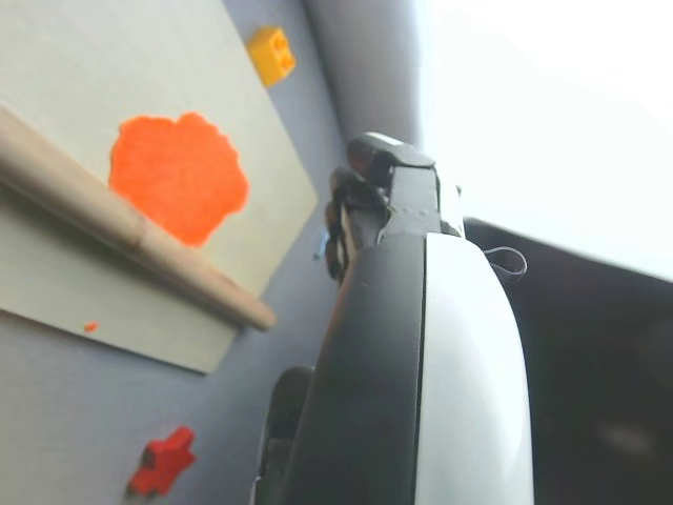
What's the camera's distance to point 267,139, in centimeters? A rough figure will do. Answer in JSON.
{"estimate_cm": 30}
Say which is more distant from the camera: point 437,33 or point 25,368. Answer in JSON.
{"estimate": "point 437,33"}
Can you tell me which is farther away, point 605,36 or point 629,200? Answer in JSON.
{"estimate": "point 629,200"}
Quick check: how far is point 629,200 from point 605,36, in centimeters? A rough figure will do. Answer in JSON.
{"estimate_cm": 18}
